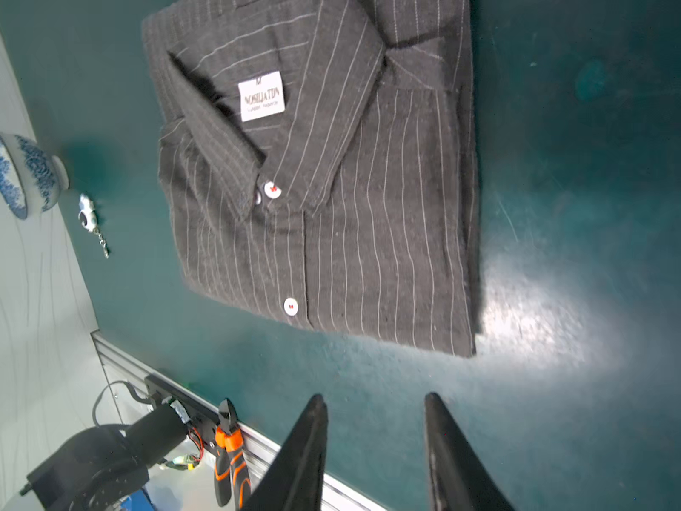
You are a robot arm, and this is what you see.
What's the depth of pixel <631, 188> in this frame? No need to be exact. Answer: Roughly 12 centimetres.
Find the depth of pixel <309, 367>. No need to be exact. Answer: Roughly 29 centimetres.
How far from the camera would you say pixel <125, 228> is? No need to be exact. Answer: Roughly 44 centimetres.
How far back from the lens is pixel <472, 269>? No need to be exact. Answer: Roughly 16 centimetres.
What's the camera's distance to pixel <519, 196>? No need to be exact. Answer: Roughly 15 centimetres.
